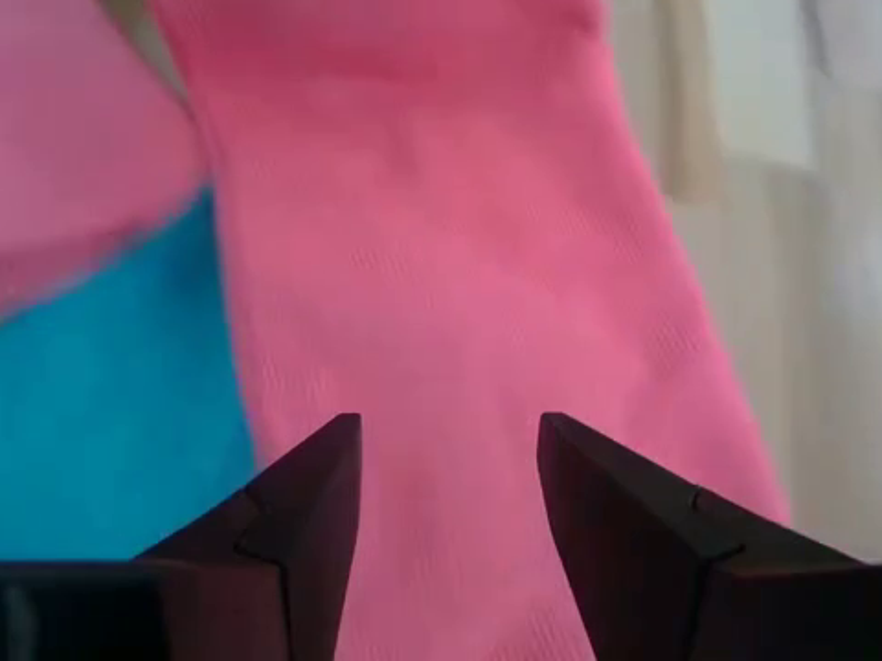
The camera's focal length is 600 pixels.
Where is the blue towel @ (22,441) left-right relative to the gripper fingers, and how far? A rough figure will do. 0.10 m to the left
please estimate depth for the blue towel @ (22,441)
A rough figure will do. 0.14 m
